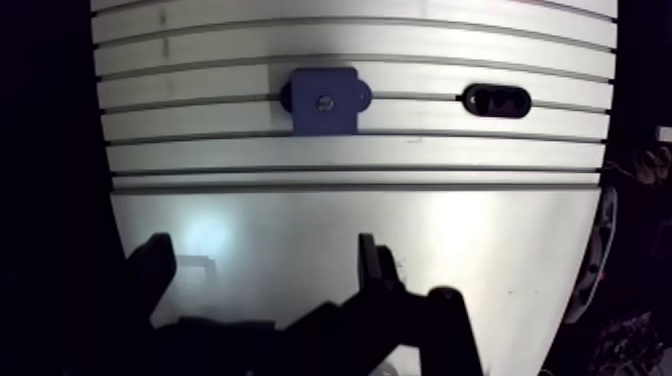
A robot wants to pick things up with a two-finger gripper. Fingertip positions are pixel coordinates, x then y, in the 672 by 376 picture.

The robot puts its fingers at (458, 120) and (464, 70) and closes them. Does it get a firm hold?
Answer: No

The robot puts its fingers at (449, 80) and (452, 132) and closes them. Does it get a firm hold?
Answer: No

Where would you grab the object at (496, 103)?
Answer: [[495, 125], [502, 77]]

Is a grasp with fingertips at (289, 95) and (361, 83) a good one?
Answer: Yes

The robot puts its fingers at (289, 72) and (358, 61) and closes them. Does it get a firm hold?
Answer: Yes

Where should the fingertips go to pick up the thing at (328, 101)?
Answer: [[289, 100], [364, 100]]

